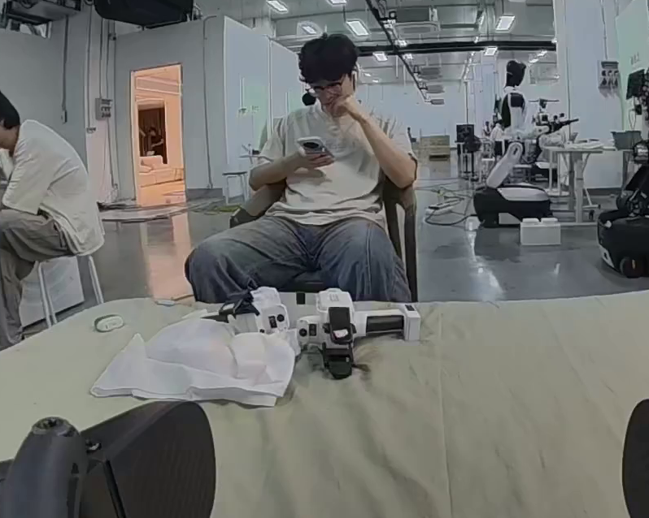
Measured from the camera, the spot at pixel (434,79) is 6.91 m away.
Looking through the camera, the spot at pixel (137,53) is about 6.94 m away.
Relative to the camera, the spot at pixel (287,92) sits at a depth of 7.99 m.
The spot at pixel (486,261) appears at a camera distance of 3.04 m.
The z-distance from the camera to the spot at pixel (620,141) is 3.02 m.
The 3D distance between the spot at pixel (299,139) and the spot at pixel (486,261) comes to 1.89 m.
